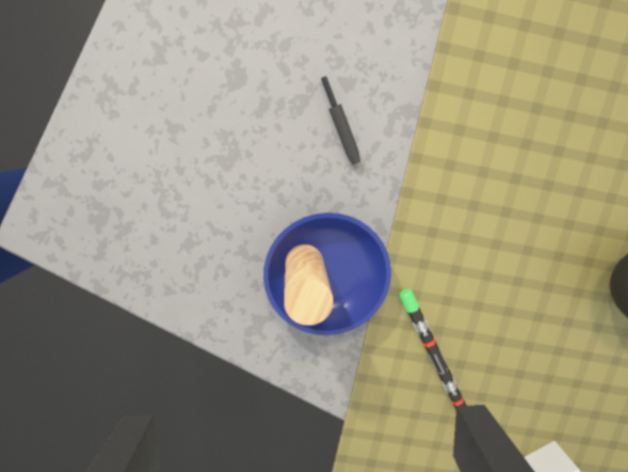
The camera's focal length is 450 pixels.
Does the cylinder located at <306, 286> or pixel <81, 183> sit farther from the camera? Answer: Pixel <81, 183>
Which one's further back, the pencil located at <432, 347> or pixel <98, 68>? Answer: The pencil located at <432, 347>
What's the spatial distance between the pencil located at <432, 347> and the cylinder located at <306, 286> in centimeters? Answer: 12.7 centimeters
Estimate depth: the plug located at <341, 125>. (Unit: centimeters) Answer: 26.4 centimeters
